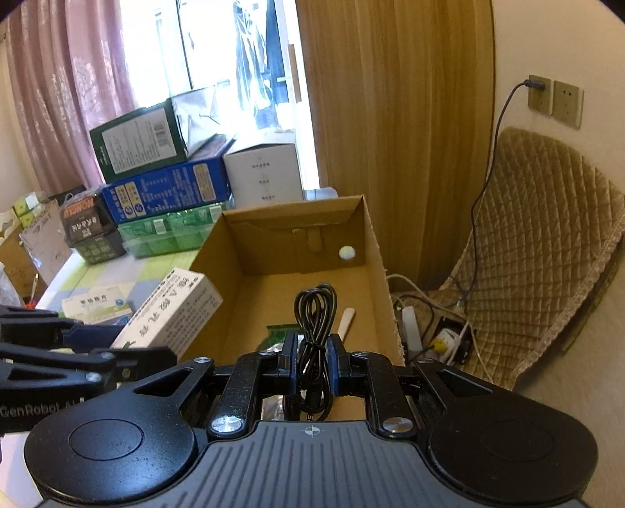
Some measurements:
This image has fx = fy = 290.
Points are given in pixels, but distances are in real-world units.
**Question:** what is distance between pixel [263, 114] and pixel [305, 427]
Round it.
**Answer:** 84 in

**Question:** Tell me how far into the scene pixel [545, 305] sits, measured from the camera. Round it.
**Answer:** 17 in

**Question:** Which is the far one, pixel [74, 152] or pixel [263, 114]?
**Answer:** Pixel [263, 114]

**Question:** Pixel [153, 159] to pixel [246, 25], how far? Round it.
**Answer:** 68 in

**Question:** Pixel [305, 427] and pixel [202, 253]: which one is nearer to the camera?
**Answer:** Pixel [305, 427]

**Question:** Which is at less depth: pixel [153, 159] or pixel [246, 25]?
**Answer:** Pixel [153, 159]

**Question:** Estimate the true distance between pixel [202, 253] and pixel [74, 152]. Round it.
**Answer:** 64 in

